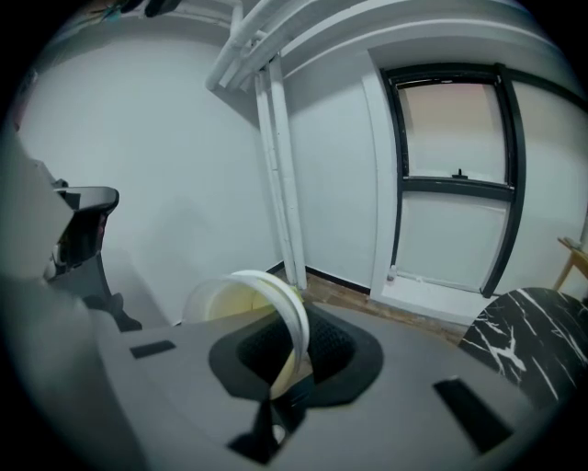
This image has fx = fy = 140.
If I'm looking through this camera, how far away is the spot at (388, 228), in inches? Number only. Answer: 30.5
Relative to the cup near (240, 307), how far back does the spot at (300, 120) sit, in inches? Number only. Answer: 31.3
What's the z-distance of the spot at (257, 172) from the camera, in inches? Number only. Answer: 49.9
How far off is the spot at (372, 281) from whoever took this picture, in inches? Number only. Answer: 38.0
From this vantage point, how far off is the spot at (187, 203), in inches? Number only. Answer: 34.3
How far away from the viewer does the spot at (373, 246) sit, in inches? Number only. Answer: 35.2
depth of the spot at (231, 153)
[inches] Number only. Answer: 41.0
